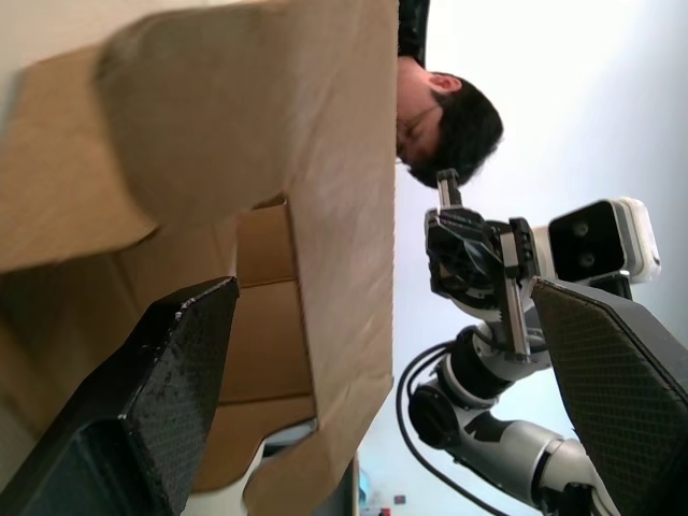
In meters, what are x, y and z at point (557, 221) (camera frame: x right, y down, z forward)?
(0.126, -0.020, 0.251)

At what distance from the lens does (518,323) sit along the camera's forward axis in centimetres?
23.7

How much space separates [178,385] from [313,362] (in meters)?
0.045

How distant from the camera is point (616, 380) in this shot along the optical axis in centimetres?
7.0

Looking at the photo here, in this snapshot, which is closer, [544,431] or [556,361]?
[556,361]

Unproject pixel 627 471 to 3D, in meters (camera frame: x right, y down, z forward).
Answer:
(0.045, 0.035, 0.067)

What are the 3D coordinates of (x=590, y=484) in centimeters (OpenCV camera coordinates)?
(18.8, 17.7, 32.2)

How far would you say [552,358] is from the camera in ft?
0.317

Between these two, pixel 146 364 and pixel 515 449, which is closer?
pixel 146 364

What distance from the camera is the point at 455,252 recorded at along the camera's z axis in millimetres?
214

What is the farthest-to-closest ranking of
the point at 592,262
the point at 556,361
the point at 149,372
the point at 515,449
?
the point at 515,449 > the point at 592,262 > the point at 556,361 > the point at 149,372

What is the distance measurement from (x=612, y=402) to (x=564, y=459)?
33.4cm

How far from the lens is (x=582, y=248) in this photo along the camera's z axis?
23.8 centimetres

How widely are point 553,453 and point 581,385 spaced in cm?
32.8

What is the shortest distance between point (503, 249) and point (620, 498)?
177 mm

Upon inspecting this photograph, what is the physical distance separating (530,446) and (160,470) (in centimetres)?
37.6

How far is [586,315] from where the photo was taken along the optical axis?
8.1 cm

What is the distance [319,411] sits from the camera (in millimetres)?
123

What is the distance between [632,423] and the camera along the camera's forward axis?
0.066 meters

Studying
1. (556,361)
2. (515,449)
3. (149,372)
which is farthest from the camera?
(515,449)

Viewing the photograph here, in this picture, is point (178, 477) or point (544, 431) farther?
point (544, 431)

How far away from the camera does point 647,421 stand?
63 mm

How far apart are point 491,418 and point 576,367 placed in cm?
34.4
